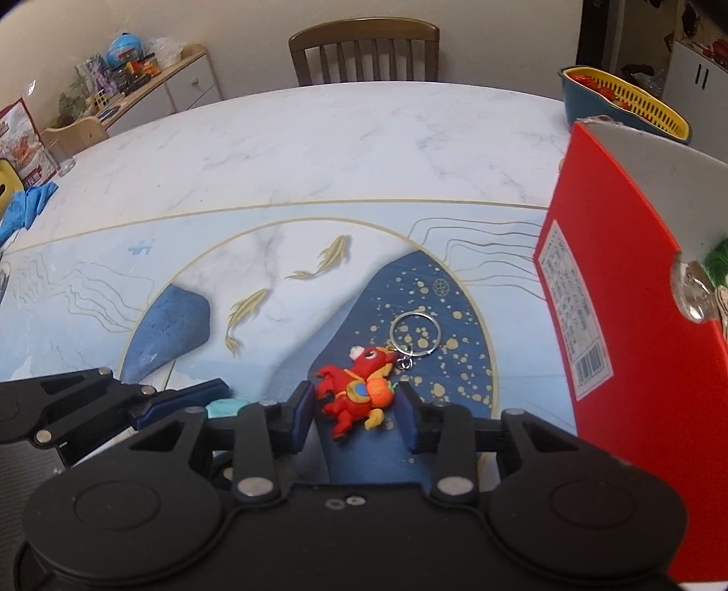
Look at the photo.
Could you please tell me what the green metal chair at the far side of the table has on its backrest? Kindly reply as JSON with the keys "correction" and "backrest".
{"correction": "The chair is not green metal; it looks like brown wood.", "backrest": "vertical slats beneath a curved top rail"}
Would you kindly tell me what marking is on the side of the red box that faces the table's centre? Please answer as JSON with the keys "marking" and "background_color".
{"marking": "a label with small printed text and a barcode", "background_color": "white"}
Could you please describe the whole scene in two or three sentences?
A black gripper is reaching over a decorated table, with a small red figure on a keyring between its jaws. A large red box stands on the right side of the table, and a two-coloured basket sits behind it near the far edge. In the background there are a wooden chair and a low cabinet with assorted items on top.
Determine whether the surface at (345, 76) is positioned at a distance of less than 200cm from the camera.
yes
